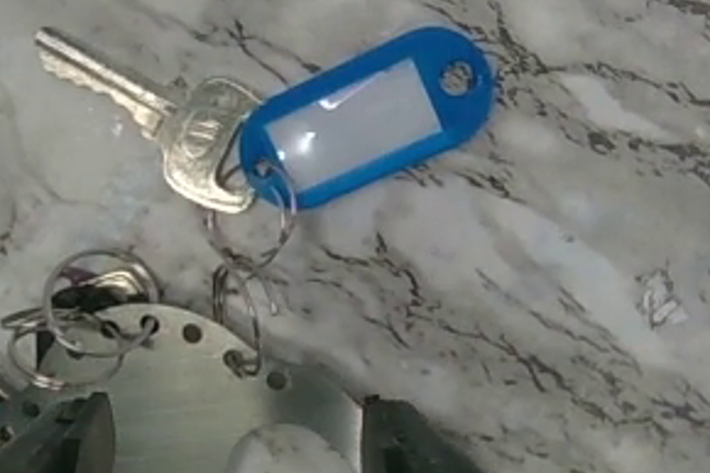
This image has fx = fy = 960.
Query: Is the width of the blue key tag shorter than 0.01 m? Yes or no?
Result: no
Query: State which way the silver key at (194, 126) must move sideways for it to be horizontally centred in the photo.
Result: right
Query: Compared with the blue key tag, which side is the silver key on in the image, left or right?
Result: left
